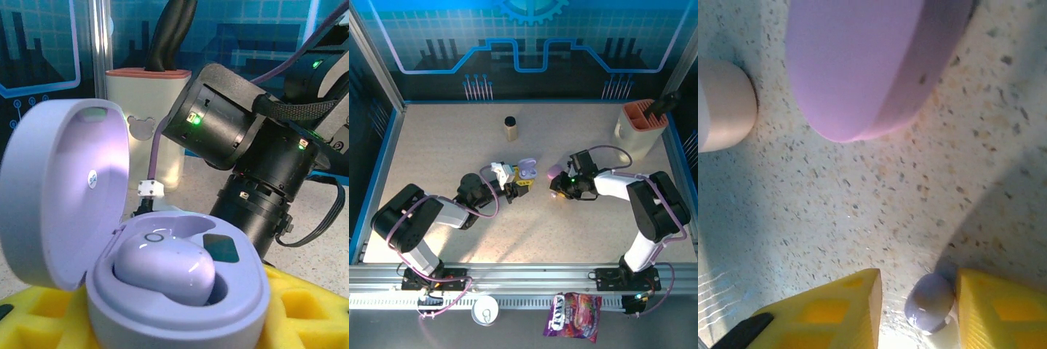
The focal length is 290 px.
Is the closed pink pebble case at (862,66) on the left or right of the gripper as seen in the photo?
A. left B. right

A

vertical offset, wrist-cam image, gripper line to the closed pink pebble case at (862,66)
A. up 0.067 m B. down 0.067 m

A

